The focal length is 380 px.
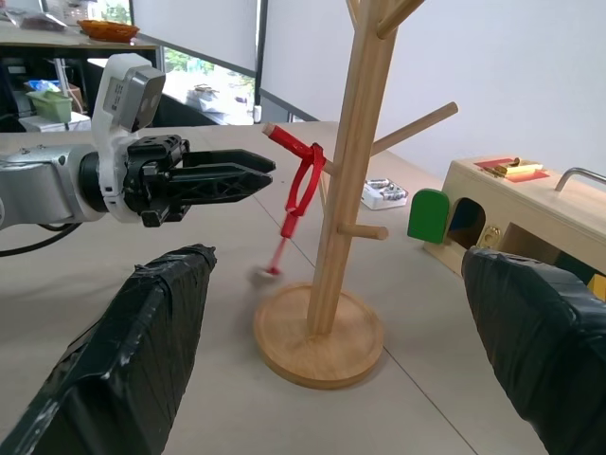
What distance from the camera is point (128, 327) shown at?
62 millimetres

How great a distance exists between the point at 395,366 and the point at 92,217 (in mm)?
296

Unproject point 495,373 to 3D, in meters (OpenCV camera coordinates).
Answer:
(0.045, 0.033, 0.084)

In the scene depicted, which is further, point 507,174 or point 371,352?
point 507,174

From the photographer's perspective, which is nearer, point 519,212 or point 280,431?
point 280,431

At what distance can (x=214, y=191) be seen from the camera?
0.29 m

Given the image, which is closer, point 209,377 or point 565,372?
point 565,372

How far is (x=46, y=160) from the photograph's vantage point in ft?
0.92

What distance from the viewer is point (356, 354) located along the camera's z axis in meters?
0.34

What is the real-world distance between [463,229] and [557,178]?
11.9cm

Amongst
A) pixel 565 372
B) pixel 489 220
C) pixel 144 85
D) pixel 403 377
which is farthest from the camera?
pixel 489 220

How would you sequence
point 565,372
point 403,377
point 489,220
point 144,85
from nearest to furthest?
1. point 565,372
2. point 144,85
3. point 403,377
4. point 489,220

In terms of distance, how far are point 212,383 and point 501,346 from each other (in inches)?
10.76

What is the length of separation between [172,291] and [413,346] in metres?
0.34

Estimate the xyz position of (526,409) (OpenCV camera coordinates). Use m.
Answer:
(0.045, 0.036, 0.073)

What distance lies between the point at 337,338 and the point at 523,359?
0.29 meters

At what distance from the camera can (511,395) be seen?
78 millimetres

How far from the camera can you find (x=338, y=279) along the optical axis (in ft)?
1.02

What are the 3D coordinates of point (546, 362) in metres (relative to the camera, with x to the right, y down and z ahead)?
(0.045, 0.024, 0.066)

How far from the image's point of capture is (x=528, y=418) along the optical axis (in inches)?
2.88

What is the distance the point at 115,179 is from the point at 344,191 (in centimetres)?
17.1

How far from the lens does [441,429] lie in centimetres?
29.3

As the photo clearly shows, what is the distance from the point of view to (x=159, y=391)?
6.9 centimetres
